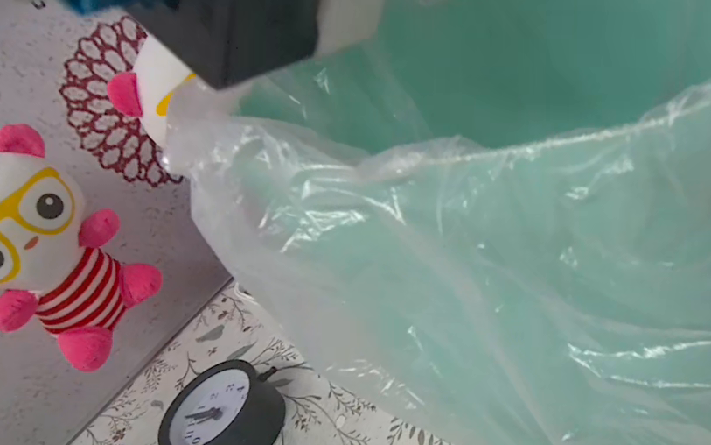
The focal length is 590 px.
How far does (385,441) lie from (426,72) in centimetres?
25.4

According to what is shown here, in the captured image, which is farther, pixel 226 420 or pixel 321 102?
pixel 226 420

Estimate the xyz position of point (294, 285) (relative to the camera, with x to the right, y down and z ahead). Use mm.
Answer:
(-16, 18, 182)

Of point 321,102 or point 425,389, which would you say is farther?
point 321,102

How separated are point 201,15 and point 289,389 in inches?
17.43

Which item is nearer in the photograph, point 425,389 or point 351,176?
point 351,176

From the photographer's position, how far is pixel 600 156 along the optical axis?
4.63 inches

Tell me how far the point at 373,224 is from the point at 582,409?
0.079m

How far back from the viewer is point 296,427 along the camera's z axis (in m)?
0.493

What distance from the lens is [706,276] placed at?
0.400 feet

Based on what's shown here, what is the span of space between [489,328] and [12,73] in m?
0.647

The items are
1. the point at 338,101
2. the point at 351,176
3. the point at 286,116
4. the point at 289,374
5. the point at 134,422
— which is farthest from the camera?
the point at 134,422

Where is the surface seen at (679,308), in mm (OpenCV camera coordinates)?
(79, 19, 129)

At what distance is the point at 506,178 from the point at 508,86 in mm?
227

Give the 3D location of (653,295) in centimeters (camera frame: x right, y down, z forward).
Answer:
(7.2, 1.6, 12.9)

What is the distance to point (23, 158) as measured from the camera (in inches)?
23.89

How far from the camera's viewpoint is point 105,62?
0.724 m

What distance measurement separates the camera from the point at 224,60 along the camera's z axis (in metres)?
0.126

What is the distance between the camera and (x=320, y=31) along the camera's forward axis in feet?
0.448

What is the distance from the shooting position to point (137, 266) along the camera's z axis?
0.674m

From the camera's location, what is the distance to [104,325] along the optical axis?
64.5cm

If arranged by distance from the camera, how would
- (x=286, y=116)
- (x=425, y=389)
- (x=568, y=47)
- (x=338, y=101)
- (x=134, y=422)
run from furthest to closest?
1. (x=134, y=422)
2. (x=568, y=47)
3. (x=338, y=101)
4. (x=286, y=116)
5. (x=425, y=389)

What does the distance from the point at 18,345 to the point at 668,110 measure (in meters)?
0.720
